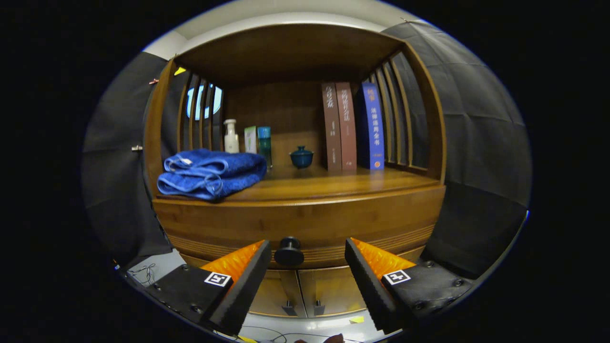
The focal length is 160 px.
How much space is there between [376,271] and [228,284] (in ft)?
0.31

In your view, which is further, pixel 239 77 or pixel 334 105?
pixel 239 77

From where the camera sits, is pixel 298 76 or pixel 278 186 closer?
pixel 278 186

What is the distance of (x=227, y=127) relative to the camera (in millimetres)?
396

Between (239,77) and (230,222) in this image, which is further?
(239,77)

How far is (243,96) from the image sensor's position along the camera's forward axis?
46.9cm

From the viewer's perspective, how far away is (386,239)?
0.658 feet

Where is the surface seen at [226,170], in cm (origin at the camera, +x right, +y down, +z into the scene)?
(-12.0, -1.2, 20.7)

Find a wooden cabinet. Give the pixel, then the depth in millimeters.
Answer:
(305,224), 189 millimeters

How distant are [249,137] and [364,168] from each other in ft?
1.11

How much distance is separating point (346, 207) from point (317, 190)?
0.05 m

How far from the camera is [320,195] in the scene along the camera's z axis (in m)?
0.20

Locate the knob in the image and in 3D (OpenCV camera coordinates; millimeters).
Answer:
[289,252], at (-24, 102, 166)

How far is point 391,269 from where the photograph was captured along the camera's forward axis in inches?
3.00

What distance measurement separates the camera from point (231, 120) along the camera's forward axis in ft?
1.28

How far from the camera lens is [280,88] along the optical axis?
47.2cm

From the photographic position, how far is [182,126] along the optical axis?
0.26 meters

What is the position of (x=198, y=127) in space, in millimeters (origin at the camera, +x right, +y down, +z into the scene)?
(-311, -161, 338)

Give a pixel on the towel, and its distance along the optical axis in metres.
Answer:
[212,172], 0.203 metres

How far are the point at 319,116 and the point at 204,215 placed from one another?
1.567 feet
